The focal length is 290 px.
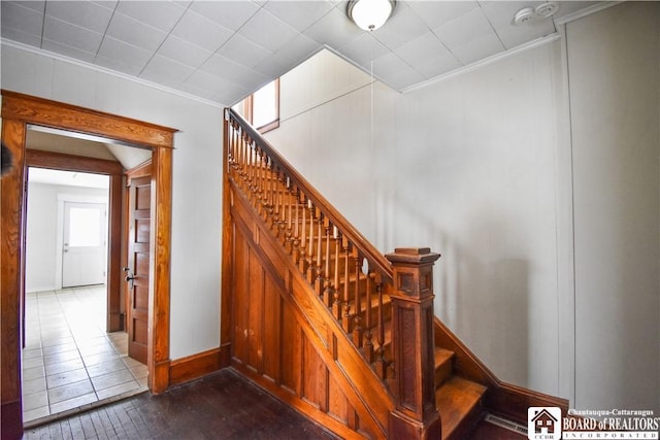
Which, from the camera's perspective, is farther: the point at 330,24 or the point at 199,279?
the point at 199,279

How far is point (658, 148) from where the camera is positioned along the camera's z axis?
61.9 inches

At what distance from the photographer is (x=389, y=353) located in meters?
2.11

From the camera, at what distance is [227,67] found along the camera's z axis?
2295mm

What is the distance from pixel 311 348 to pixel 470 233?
1537 millimetres

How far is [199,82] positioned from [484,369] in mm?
3321

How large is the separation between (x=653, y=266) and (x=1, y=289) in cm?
388

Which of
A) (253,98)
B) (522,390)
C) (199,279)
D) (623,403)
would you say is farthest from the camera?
(253,98)

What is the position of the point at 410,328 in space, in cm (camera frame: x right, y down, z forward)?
(45, 60, 164)

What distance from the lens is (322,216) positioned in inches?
86.7

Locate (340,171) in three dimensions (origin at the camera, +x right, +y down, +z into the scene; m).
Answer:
(0.13, -0.58, 3.49)

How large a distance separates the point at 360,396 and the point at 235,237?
1.87 meters

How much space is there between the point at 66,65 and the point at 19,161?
77cm

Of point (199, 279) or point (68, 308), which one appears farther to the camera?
point (68, 308)

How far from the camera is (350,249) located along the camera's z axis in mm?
2082

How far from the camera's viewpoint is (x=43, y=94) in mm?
2037

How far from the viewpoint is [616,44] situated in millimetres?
1713

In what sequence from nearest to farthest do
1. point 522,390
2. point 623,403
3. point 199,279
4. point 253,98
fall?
point 623,403 < point 522,390 < point 199,279 < point 253,98

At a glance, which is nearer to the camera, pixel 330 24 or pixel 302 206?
pixel 330 24

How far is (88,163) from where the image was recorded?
3766 millimetres

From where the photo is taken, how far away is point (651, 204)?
5.24 feet

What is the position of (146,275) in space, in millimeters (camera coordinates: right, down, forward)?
(-1867, 568, 2988)

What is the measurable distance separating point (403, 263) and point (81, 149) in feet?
14.1
